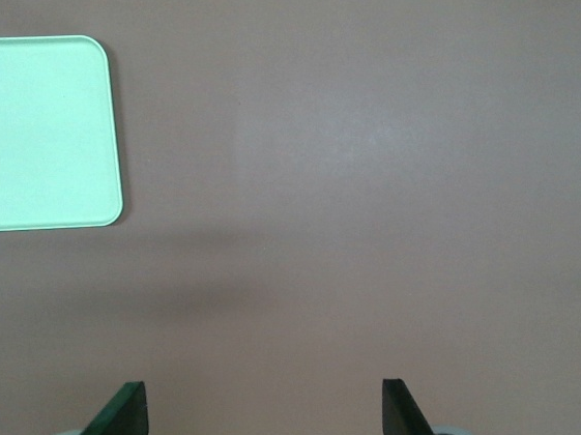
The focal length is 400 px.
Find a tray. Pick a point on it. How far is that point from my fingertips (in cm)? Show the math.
Where the fingertips would meet: at (265, 385), depth ≈ 16.4 cm
Tray: at (38, 157), depth ≈ 57.9 cm
Forward = object depth - fingertip depth = 57.9 - 16.4 = 41.5 cm
Right of the fingertips ≈ -35.8 cm
Down from the fingertips ≈ -17.9 cm
Distance = sqrt(forward^2 + right^2 + down^2) = sqrt(41.5^2 + (-35.8)^2 + (-17.9)^2) = 57.7 cm
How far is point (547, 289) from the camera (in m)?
0.633
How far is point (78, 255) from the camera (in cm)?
60.8
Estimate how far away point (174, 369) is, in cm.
64.0
